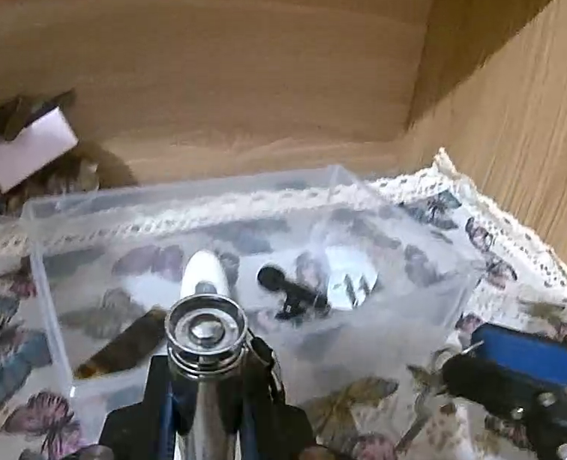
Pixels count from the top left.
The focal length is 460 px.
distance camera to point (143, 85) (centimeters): 40.6
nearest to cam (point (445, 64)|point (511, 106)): point (511, 106)
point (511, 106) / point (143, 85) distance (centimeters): 39.0
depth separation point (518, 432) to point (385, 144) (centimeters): 34.1
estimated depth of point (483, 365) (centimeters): 16.4
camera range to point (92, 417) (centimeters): 17.3
